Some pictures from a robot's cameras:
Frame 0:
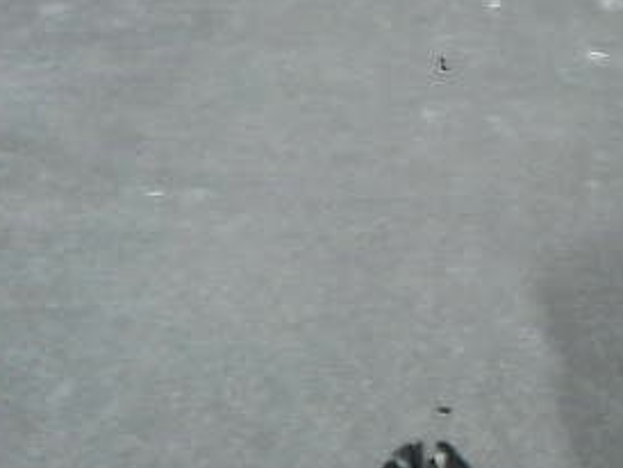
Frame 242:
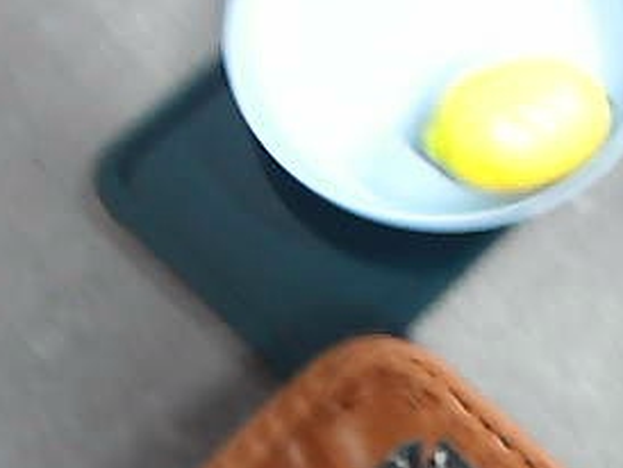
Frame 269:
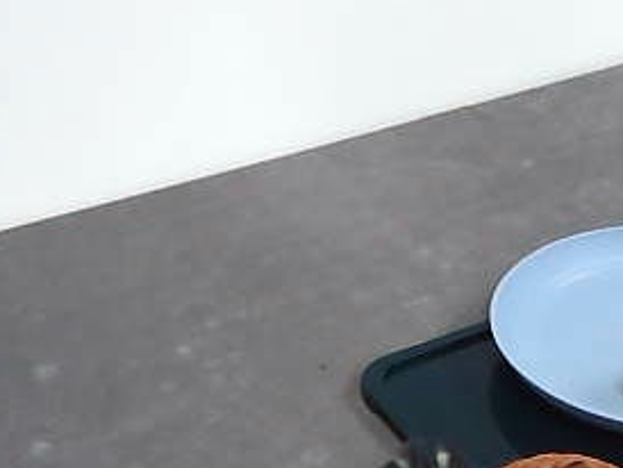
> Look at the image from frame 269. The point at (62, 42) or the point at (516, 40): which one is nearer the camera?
the point at (62, 42)
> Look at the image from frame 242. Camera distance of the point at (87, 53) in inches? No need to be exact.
22 inches
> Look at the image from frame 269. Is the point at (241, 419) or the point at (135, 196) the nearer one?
the point at (241, 419)
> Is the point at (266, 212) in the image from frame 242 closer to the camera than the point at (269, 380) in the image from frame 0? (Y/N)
N
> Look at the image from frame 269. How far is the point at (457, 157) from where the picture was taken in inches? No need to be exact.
33 inches
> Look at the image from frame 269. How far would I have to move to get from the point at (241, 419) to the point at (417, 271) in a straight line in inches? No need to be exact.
7 inches
